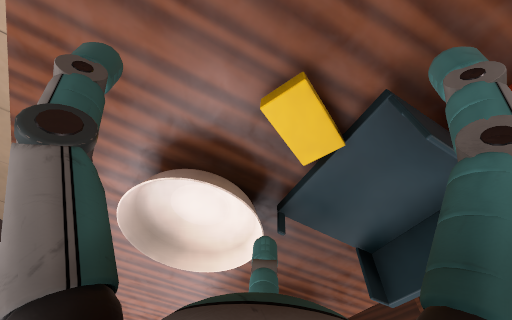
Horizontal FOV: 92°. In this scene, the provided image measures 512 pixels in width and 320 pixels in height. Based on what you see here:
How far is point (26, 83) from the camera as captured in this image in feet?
0.854

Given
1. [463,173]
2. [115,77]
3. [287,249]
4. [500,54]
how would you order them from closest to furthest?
[463,173], [115,77], [500,54], [287,249]

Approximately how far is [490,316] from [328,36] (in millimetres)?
218

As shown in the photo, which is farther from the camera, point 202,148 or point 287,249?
point 287,249

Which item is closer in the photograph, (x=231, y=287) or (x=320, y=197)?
(x=320, y=197)

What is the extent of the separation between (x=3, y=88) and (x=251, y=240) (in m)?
1.577

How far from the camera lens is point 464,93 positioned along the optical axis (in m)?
0.097

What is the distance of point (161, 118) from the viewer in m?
0.275

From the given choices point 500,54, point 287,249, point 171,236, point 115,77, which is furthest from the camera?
point 287,249

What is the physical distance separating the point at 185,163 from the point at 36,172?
0.244 meters

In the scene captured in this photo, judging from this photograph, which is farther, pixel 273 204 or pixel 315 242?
pixel 315 242

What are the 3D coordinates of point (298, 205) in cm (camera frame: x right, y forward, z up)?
(5.5, 32.2, -5.9)

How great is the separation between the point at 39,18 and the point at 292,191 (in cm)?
30.7

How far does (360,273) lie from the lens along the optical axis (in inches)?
17.07

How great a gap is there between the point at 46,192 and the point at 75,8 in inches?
9.02

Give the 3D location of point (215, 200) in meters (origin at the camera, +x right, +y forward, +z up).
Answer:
(-0.055, 0.337, -0.055)

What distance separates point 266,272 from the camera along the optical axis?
186 mm

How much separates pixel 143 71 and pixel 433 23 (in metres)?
0.261

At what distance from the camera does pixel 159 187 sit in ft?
1.048

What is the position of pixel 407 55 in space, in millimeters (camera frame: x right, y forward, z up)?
(135, 222, 93)

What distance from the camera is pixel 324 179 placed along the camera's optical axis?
11.56 inches

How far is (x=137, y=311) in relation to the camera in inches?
22.99

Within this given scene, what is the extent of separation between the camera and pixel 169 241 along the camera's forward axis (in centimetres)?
36.8
